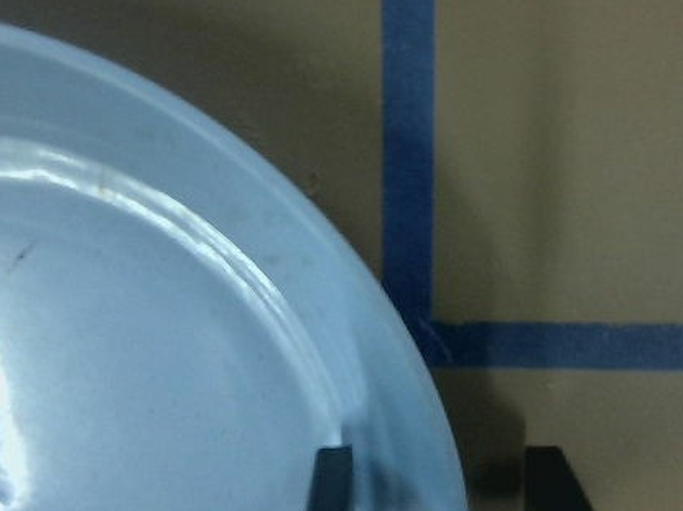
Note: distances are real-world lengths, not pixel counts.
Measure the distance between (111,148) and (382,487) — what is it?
81mm

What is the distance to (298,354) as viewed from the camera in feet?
0.490

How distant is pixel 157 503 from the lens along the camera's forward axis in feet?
0.540

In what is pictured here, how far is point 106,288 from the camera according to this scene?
0.153 m

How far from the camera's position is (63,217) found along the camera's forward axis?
0.149m

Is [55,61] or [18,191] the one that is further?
[18,191]

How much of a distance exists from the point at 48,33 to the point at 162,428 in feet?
0.265

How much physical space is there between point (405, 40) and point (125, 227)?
0.209 feet

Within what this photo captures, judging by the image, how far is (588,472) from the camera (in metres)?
0.157

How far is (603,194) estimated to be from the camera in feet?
0.473

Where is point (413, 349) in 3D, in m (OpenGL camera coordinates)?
(0.012, -0.016, -0.131)

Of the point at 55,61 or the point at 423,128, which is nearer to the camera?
the point at 55,61

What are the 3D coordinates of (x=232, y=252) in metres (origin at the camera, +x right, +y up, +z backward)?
(-0.020, 0.001, -0.145)

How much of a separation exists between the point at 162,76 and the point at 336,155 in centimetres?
3.7

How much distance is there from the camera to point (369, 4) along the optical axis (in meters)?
0.140

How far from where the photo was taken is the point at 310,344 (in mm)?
148

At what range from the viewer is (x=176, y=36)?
145mm

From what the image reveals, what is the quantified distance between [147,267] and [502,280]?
0.069 meters

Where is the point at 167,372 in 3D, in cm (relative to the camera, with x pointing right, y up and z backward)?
(-3.5, -2.3, -15.6)

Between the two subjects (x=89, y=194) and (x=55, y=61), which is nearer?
(x=55, y=61)

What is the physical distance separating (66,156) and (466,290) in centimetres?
8.0
